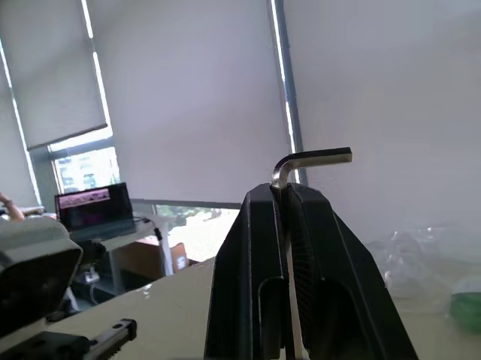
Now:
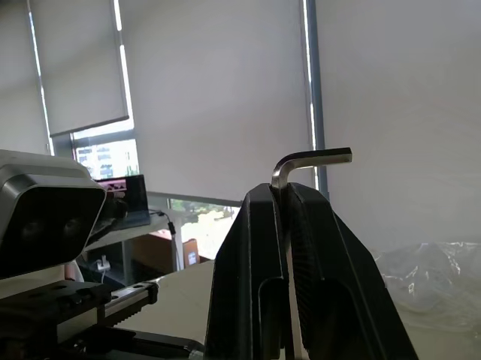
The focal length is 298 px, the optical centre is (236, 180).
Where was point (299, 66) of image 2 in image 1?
[272, 66]
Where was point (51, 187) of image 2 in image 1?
moved
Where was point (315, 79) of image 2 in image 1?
[288, 78]
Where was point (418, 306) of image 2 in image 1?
[395, 292]
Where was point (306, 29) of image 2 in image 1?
[276, 30]
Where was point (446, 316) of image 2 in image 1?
[420, 299]
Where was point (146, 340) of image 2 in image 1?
moved
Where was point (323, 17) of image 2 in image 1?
[291, 18]
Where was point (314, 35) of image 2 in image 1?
[284, 35]
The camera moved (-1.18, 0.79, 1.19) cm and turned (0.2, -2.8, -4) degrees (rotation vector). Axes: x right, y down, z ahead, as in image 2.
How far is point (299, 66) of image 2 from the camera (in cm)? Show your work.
Same point in image 1: (272, 66)
Lens distortion: small
With the camera's turn undone = (272, 66) rotated by (-0.2, 2.8, 4) degrees = (295, 70)
Disparity in x = 295 − 299 = -4 px, too small to triangulate
Depth ≈ 87.8 cm
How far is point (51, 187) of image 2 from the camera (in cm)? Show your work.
Same point in image 1: it moved, so can't triangulate
Depth ≈ 11.0 cm
